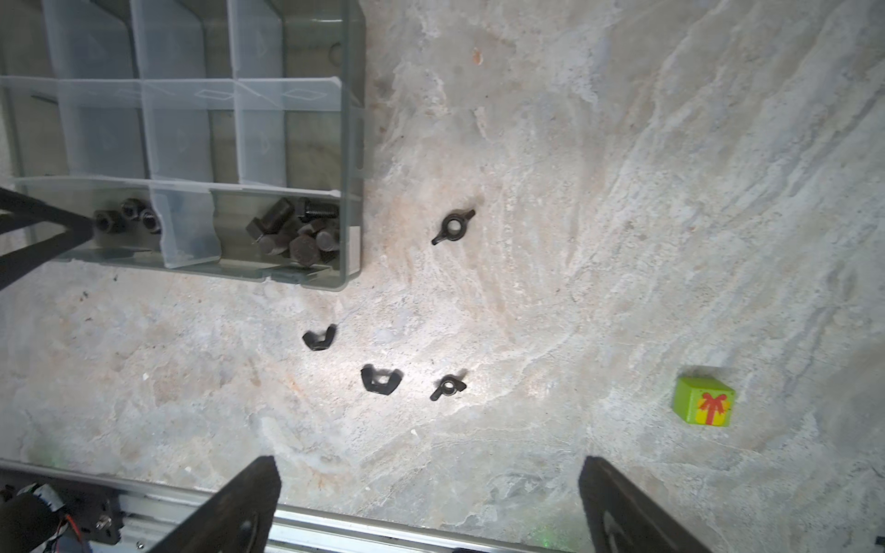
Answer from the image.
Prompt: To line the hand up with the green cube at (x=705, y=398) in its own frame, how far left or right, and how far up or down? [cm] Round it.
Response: 21 to the right and 9 down

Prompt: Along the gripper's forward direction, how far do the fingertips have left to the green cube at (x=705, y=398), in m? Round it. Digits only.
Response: 0.12

